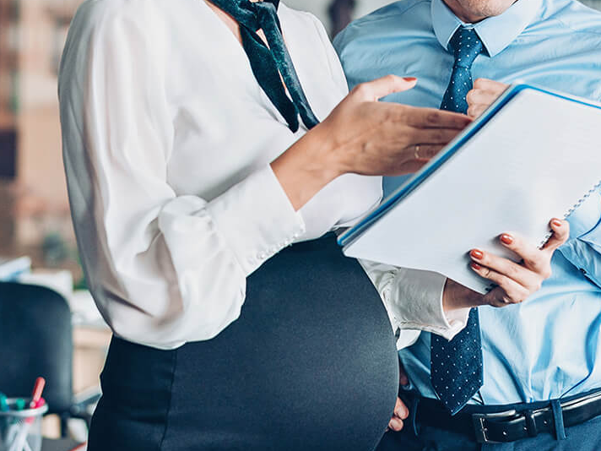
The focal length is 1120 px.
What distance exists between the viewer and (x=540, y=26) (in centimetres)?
174

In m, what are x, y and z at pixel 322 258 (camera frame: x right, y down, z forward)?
(0.03, 0.04, 1.32)

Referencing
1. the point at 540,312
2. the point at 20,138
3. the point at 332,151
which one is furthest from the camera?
the point at 20,138

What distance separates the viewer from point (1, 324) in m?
2.89

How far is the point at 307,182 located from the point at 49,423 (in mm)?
2522

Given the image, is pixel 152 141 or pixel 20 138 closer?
pixel 152 141

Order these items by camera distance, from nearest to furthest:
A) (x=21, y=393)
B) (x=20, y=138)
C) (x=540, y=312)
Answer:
(x=540, y=312) < (x=21, y=393) < (x=20, y=138)

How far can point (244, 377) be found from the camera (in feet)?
4.05

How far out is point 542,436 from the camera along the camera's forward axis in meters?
1.62

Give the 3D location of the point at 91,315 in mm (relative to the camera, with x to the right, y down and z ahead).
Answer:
(-689, 296, 3726)

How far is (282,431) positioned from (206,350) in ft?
0.43

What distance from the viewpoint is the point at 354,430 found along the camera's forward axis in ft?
4.34

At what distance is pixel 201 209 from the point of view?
1180 millimetres

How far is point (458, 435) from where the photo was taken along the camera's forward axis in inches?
64.6

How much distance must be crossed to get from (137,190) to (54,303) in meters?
1.76

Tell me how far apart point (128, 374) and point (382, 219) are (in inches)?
12.8

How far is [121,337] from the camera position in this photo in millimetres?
1232

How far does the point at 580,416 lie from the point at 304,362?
56 cm

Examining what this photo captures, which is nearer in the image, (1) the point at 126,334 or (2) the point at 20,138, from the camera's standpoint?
(1) the point at 126,334

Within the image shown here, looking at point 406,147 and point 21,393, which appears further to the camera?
point 21,393

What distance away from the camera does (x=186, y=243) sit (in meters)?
1.14

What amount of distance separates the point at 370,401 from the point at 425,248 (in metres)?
0.19

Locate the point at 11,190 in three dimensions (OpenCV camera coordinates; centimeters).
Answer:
(-165, -20, 643)
